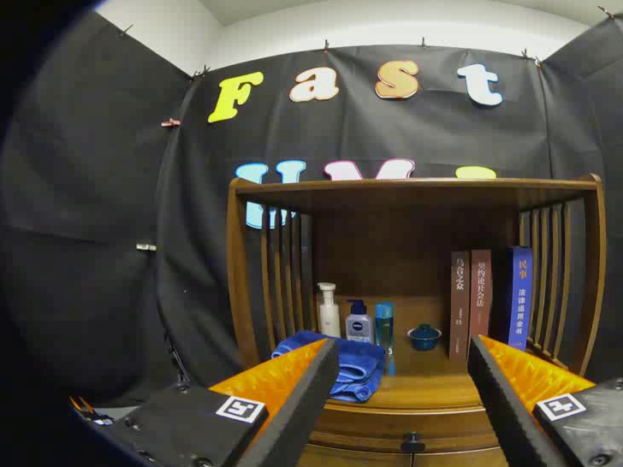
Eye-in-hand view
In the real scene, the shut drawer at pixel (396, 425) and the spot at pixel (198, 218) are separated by 118 centimeters, point to point.
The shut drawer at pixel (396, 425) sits 32 centimeters from the camera.
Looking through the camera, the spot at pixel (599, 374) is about 45 centimeters away.
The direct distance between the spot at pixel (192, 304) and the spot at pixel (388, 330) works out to 104 centimeters.
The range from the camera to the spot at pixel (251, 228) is 113 centimeters.
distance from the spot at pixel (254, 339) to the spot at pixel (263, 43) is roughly 176 centimeters
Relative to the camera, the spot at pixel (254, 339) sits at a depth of 45 centimeters.
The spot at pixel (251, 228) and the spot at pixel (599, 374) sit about 151 centimeters from each other.
